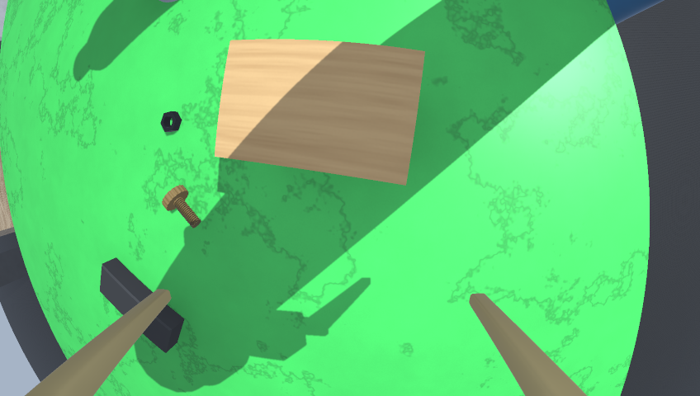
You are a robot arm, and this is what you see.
(1) Measured from the camera, is the block seen at (321, 106) farther than the spot at pixel (498, 277)? Format: JSON
Solution: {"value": false}
(2) Depth estimate for the spot at pixel (526, 138), please. Use mm. Format: JSON
Solution: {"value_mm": 148}
(3) Of the bolt seen at (178, 202) and the spot at pixel (584, 141), which lies nearer to the camera? Format: JSON
Solution: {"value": "spot at pixel (584, 141)"}
(4) closer one? the nut seen at (167, 121) / the spot at pixel (329, 85)
Format: JSON
Solution: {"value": "spot at pixel (329, 85)"}
(5) Judging from the image, how far is the block seen at (321, 106) from the spot at pixel (479, 164) (mm)? Format: JSON
Solution: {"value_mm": 99}
(6) Any idea how far the bolt seen at (178, 202) is from the spot at pixel (498, 277) (mm)? Format: JSON
Solution: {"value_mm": 204}
(7) Please tell me the depth of the spot at pixel (533, 127) as seen from the camera. Use mm. Format: JSON
Solution: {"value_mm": 146}
(8) Estimate the camera's range to the spot at pixel (315, 268). Use mm. Format: JSON
Solution: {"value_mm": 180}
